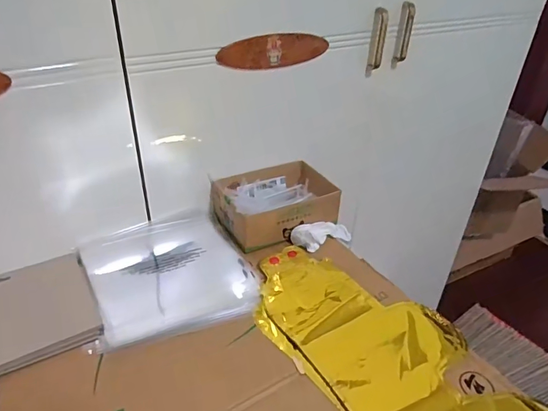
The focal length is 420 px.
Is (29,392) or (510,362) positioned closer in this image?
(29,392)

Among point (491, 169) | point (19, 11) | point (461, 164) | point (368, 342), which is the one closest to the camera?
point (368, 342)

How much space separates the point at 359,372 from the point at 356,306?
0.315ft

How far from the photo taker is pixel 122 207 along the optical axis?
26.93 inches

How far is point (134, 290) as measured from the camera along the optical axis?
74.1 centimetres

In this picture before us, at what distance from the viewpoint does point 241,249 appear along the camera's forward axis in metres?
0.685

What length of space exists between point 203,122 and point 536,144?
1246 millimetres

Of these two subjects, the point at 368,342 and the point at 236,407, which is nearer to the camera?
the point at 236,407

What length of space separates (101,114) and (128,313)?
1.110 feet

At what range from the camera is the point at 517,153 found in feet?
4.856

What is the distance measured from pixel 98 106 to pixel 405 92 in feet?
3.164

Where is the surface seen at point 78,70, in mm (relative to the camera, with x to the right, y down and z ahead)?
(-278, -193, 603)

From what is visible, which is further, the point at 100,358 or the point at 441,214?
the point at 441,214

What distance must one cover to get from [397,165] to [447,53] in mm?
385

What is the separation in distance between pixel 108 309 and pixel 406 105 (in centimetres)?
104.3

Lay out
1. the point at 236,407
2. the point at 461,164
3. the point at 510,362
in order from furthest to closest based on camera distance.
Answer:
the point at 461,164 → the point at 510,362 → the point at 236,407

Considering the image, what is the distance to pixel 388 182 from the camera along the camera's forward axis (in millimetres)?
1469

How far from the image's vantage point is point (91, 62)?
61.0 cm

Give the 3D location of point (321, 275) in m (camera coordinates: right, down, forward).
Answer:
(0.069, 0.101, 0.612)

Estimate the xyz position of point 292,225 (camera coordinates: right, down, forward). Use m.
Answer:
(0.029, 0.032, 0.686)

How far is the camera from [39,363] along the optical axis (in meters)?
0.497

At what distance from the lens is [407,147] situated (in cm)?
138.0

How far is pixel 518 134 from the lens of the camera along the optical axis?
145.7 centimetres
